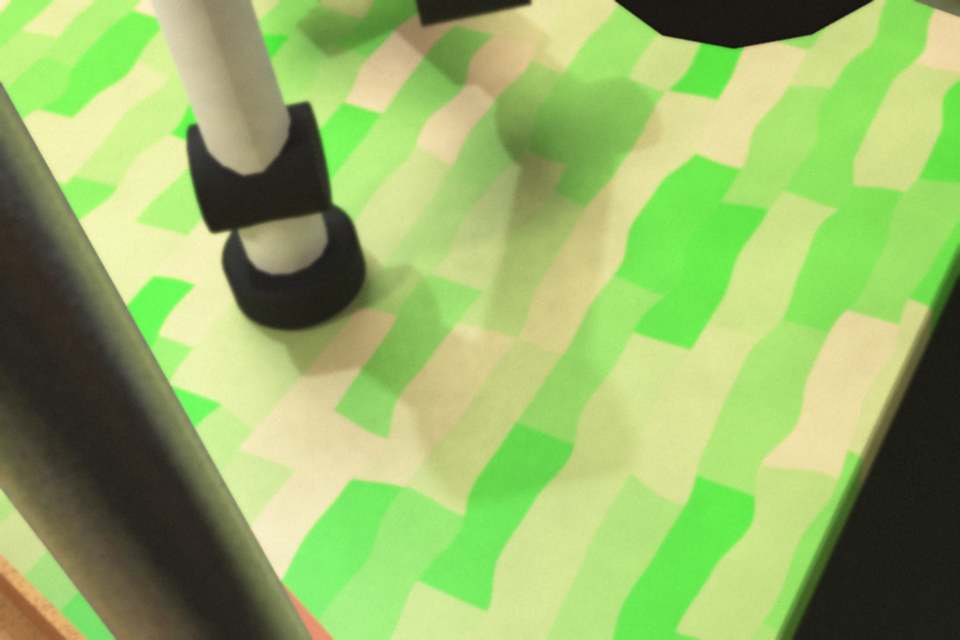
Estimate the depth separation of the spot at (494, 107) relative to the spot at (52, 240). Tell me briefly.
Around 70.1 cm deeper.

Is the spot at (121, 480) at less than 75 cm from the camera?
Yes

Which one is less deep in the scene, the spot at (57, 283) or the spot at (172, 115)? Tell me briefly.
The spot at (57, 283), I think.

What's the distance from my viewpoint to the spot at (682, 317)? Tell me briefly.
Approximately 90.1 cm.

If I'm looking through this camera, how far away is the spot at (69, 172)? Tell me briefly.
105.3 cm from the camera.

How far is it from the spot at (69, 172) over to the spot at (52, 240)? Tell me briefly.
It comes to 74.8 cm.

